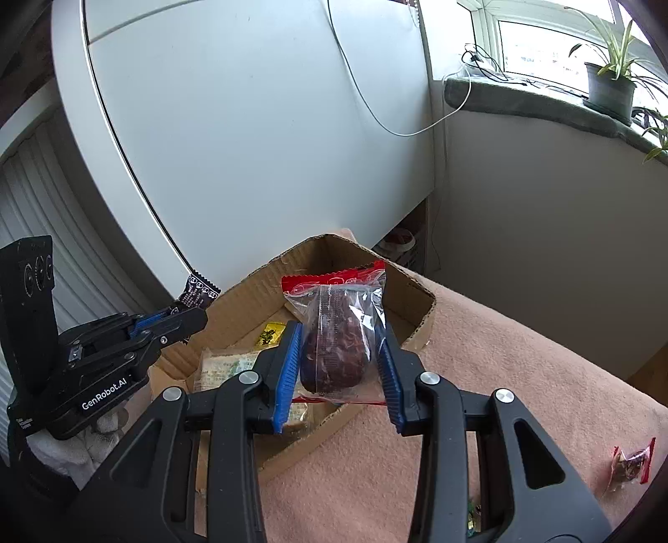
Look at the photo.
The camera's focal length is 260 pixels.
The surface at 450,261 lies at roughly 80 cm from the camera.
From the camera's viewpoint, the closer of the surface at 378,400 and the surface at 430,416 is the surface at 430,416.
The camera depth at the surface at 182,138 is 22 cm.
In the real scene, the surface at 450,261 and the surface at 378,400 are separated by 78 cm, point to point.
